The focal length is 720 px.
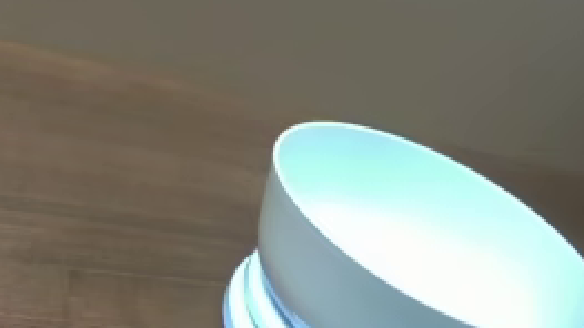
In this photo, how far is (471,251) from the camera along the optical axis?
431 millimetres

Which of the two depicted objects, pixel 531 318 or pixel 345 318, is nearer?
pixel 345 318

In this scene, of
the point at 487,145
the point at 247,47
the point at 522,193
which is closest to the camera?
the point at 247,47

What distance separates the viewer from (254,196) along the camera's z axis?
1.709 ft

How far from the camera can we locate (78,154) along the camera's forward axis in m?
0.471

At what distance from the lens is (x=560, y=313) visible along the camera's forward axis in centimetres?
38.0

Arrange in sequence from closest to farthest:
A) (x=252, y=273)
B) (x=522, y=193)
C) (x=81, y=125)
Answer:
1. (x=252, y=273)
2. (x=81, y=125)
3. (x=522, y=193)

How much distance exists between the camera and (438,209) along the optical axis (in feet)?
1.427

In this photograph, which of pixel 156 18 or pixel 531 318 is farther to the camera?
pixel 156 18

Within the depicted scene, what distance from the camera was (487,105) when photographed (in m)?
0.772

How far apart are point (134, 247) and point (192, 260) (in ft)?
0.117

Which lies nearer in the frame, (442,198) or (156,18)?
(442,198)

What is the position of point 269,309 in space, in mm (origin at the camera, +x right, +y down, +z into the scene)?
(-12, 70, 350)

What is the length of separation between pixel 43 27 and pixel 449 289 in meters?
0.382

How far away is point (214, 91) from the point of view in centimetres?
65.4

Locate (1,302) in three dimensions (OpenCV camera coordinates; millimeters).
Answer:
(-140, 67, 330)

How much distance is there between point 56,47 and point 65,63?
0.093 feet

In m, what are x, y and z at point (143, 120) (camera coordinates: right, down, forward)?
(-0.116, -0.033, 0.546)

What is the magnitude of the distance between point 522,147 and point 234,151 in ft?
1.262

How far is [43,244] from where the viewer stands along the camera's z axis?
377mm

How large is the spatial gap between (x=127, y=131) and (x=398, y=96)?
31.0 cm

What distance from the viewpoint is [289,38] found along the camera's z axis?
2.171ft

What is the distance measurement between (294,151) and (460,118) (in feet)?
1.422
